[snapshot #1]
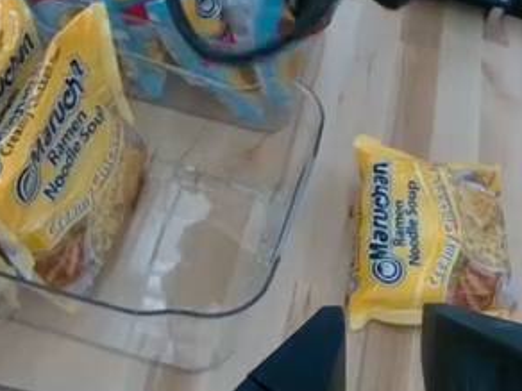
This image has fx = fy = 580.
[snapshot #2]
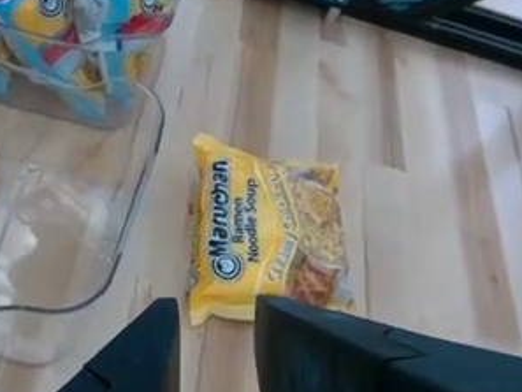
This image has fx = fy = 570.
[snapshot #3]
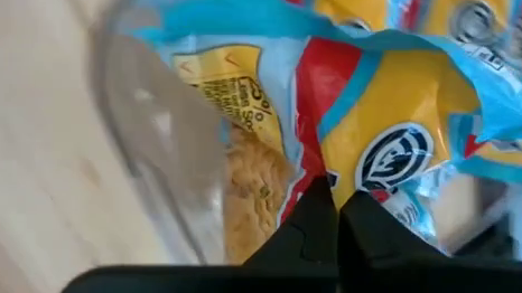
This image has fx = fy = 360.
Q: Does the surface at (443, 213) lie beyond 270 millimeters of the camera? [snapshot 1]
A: Yes
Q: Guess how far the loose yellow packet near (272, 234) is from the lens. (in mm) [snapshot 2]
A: 419 millimeters, roughly.
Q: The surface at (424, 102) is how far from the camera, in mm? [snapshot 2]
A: Depth: 638 millimeters.
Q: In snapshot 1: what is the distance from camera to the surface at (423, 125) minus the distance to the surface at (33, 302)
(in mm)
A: 141 millimeters farther.
